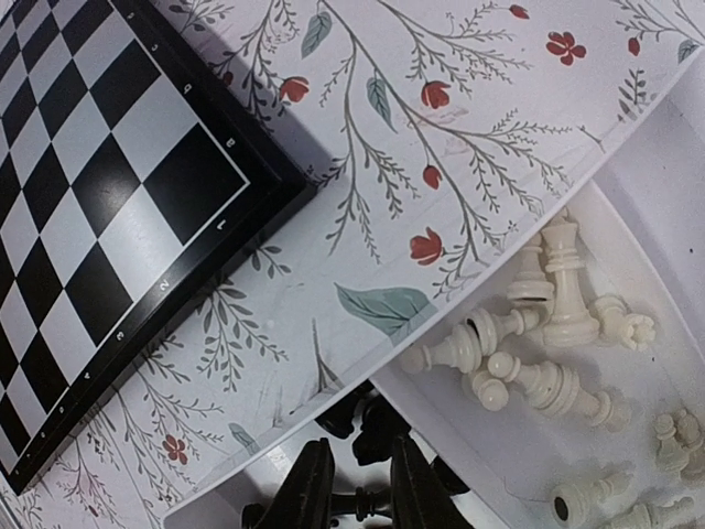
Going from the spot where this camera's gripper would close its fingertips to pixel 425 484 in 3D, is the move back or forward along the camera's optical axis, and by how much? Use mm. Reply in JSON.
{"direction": "back", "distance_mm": 24}

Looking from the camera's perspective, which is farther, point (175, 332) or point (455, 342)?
point (175, 332)

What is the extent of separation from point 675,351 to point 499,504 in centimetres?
9.0

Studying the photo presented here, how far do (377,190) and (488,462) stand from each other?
10.7 cm

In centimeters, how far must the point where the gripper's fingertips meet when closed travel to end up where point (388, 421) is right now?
2.2

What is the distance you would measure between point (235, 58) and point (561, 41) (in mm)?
133

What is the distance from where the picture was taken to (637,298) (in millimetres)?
109

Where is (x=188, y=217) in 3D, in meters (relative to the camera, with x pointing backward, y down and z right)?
(-0.120, -0.015, -0.057)

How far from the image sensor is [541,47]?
0.385 ft

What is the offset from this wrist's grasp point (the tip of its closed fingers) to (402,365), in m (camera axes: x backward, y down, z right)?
(-0.023, -0.020, 0.014)

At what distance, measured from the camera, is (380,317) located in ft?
0.417

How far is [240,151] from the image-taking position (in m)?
0.117

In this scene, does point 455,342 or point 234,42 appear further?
point 234,42

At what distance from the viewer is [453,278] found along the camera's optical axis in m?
0.123

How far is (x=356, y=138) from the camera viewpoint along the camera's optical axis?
0.128 m

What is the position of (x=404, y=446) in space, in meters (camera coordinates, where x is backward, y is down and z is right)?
(-0.085, 0.046, 0.012)

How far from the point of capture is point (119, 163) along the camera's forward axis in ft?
0.408

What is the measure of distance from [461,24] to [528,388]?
0.444 feet

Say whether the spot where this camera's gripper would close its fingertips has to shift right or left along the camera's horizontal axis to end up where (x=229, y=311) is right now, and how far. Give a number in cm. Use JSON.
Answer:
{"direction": "left", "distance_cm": 4.8}

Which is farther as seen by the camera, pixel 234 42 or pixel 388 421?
pixel 234 42

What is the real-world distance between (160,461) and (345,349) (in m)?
0.107

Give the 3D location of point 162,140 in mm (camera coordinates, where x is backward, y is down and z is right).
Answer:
(-121, -45, -71)

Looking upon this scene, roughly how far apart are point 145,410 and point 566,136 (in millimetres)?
206

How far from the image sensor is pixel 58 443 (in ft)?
0.447

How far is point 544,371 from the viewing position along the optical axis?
10.8cm
